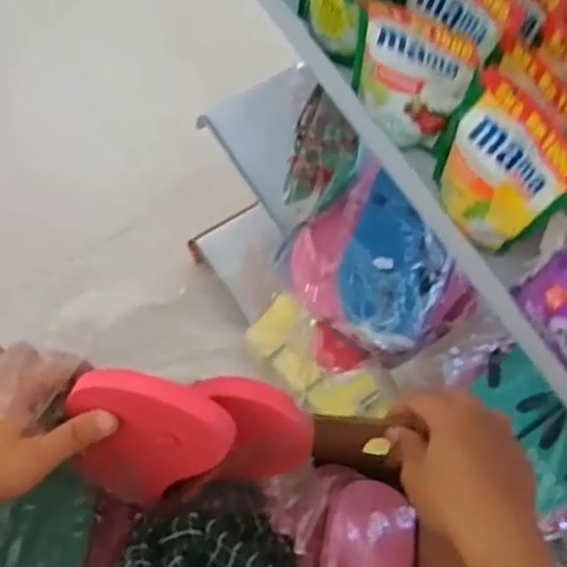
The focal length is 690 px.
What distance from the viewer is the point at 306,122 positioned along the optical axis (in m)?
0.93

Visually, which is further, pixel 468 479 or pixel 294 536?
pixel 294 536

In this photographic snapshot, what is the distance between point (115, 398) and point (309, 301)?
17.24 inches

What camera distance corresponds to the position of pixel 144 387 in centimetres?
40.8

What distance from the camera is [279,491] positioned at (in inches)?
22.24

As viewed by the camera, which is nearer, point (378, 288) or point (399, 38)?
point (399, 38)

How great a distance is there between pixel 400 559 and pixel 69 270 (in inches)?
45.83

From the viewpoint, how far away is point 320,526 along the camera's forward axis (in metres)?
0.57

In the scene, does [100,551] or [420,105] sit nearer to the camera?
[420,105]

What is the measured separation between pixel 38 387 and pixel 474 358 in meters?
0.45

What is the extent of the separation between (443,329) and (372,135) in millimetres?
371

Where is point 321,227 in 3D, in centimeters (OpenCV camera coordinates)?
(4.6, -6.8, 84.0)

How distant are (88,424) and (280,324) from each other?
27.35 inches

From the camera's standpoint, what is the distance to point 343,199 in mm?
852

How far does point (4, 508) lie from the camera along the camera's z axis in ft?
1.82

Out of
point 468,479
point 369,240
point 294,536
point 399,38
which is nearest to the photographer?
point 468,479

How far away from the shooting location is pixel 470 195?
463mm

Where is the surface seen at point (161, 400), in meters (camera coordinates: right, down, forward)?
(-0.072, 0.069, 0.405)

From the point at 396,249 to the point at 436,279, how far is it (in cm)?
5.9

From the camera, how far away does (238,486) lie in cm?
54.9

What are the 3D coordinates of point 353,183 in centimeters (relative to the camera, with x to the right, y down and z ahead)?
(8.8, -12.5, 86.3)

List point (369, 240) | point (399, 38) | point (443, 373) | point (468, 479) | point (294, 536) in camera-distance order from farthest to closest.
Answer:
point (369, 240) > point (443, 373) > point (294, 536) > point (399, 38) > point (468, 479)

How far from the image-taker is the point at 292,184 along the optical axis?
87.3cm
